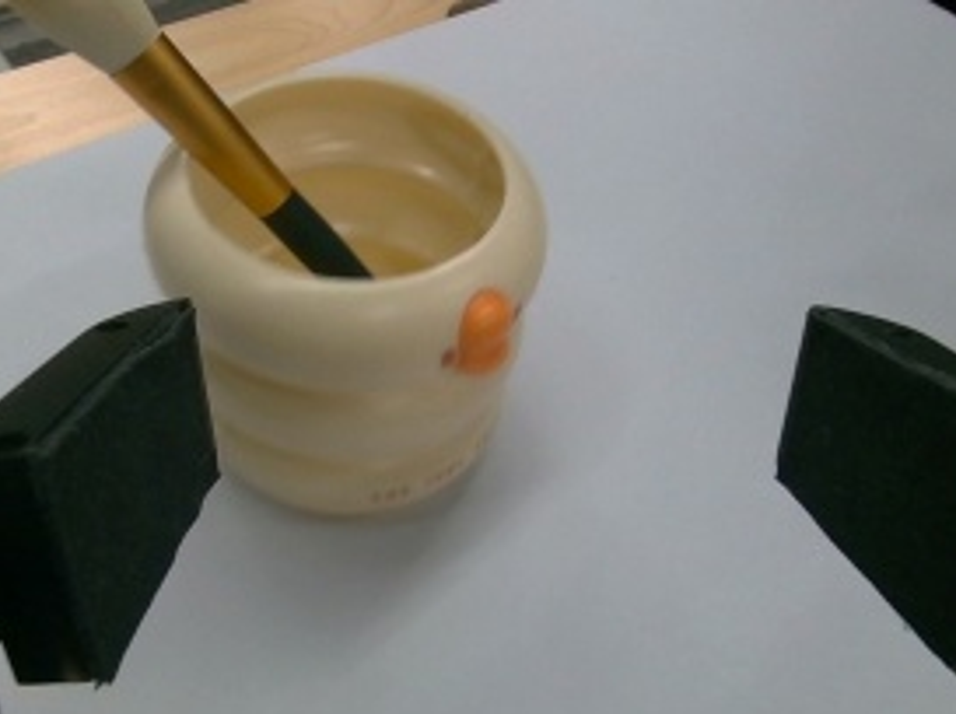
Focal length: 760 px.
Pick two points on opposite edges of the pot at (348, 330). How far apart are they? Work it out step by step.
Actual size ≈ 12.5 cm
Edges: (292, 77), (437, 490)
Apparent size = √((437 - 292)² + (490 - 77)²) = 438 px
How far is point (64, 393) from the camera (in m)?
0.077
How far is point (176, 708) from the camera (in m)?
0.204
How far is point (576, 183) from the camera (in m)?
0.352
